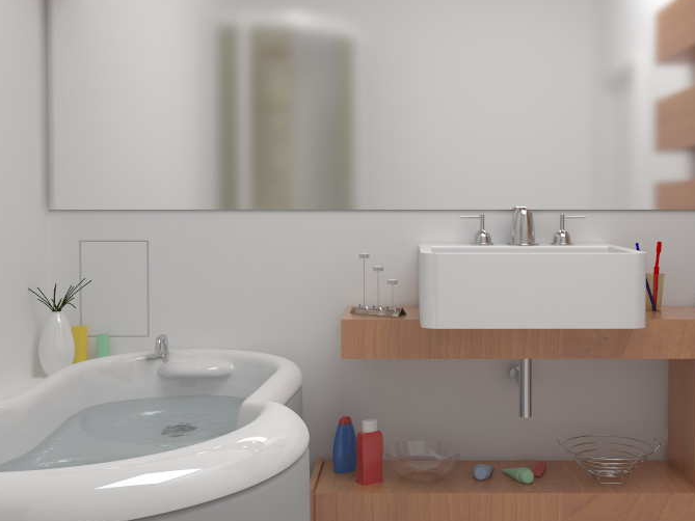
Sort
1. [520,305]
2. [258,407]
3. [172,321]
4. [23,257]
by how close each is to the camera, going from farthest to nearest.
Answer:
[172,321], [23,257], [520,305], [258,407]

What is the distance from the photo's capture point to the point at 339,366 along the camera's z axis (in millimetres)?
3225

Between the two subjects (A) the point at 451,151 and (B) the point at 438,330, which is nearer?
(B) the point at 438,330

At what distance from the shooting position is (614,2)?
3.07 m

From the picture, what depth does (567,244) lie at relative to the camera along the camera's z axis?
3.04 meters

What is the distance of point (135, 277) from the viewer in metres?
3.25

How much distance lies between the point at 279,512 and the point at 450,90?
1823 mm

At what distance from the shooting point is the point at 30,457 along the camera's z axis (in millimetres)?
2385

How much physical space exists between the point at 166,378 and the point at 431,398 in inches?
35.4

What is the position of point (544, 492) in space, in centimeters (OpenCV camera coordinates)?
(61, 72, 285)

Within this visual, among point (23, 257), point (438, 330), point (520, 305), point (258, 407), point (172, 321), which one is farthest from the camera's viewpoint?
point (172, 321)

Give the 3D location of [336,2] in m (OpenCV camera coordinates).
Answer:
(-0.04, -0.88, 3.13)

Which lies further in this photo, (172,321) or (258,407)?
(172,321)

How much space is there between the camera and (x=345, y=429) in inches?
122

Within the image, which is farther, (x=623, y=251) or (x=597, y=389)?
(x=597, y=389)

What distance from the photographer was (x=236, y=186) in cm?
320

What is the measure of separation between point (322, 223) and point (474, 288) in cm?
75

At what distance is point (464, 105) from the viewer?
3126 millimetres

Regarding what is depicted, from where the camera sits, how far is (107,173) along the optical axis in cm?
323

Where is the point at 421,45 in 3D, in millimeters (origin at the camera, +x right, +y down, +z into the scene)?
(253, -739, 3123)

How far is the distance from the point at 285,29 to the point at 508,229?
103 cm

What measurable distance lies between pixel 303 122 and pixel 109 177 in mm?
696

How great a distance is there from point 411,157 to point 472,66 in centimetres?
37
